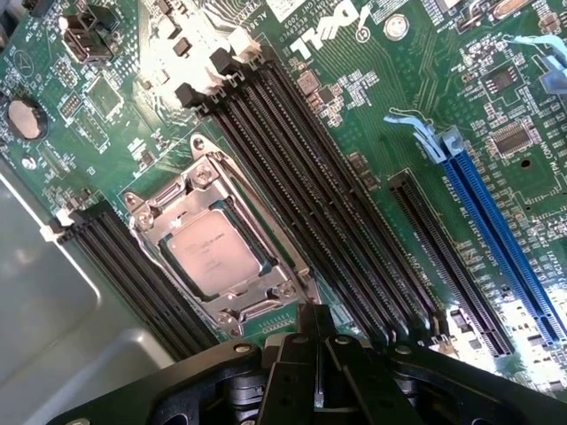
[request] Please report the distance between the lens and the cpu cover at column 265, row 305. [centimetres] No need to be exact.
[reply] ~18 centimetres.
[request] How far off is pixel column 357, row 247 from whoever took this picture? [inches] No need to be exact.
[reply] ~6 inches.
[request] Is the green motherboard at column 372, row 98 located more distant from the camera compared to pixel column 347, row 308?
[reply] No.
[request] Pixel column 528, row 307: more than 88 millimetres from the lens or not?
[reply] Yes.
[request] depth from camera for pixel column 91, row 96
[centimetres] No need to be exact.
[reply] ~17 centimetres.
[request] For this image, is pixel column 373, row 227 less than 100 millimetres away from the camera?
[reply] No.
